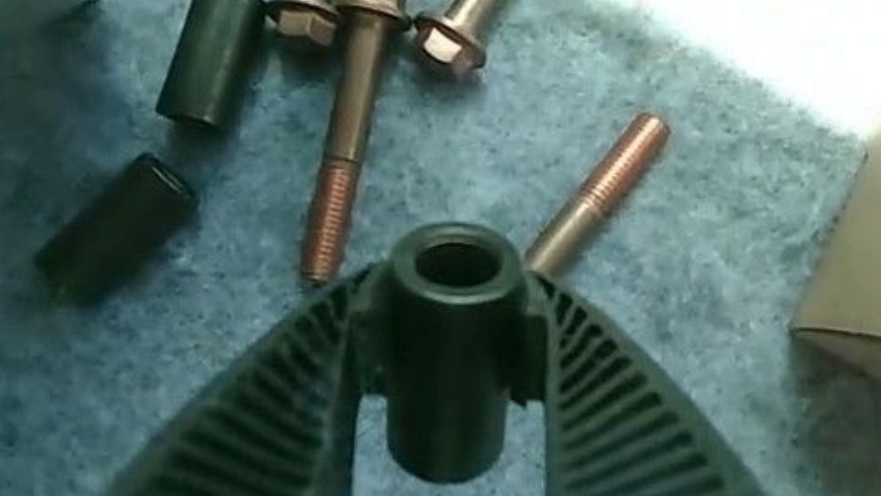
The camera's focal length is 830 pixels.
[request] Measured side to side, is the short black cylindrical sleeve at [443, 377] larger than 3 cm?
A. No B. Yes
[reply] A.
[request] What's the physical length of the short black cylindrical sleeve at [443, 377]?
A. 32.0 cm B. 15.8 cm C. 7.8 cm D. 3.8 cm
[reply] D.
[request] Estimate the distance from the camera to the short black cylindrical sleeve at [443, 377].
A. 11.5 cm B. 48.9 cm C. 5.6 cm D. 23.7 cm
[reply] A.
